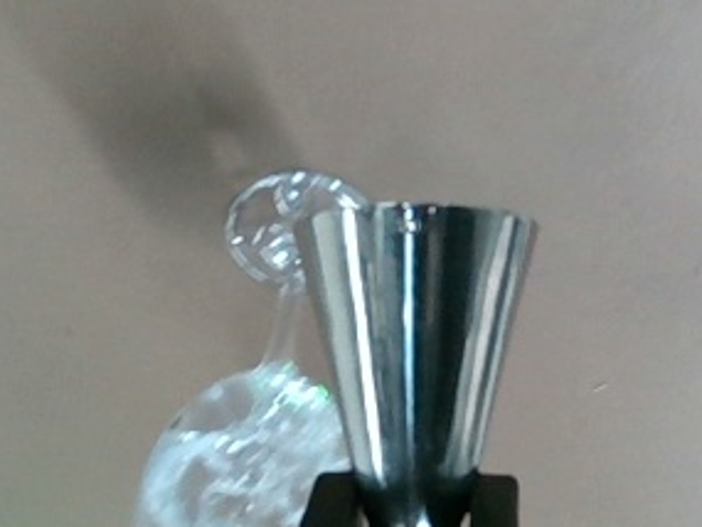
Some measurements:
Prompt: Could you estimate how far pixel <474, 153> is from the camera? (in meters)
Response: Pixel <474, 153> sits about 0.41 m away.

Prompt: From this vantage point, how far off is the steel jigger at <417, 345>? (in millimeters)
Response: I'd say 143 mm.

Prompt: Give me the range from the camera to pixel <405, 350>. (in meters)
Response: The depth is 0.14 m.

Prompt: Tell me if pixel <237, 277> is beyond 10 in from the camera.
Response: Yes.

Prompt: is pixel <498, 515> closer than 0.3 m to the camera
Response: Yes.

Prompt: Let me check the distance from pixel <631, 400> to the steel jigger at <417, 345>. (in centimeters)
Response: Estimated: 39 cm.

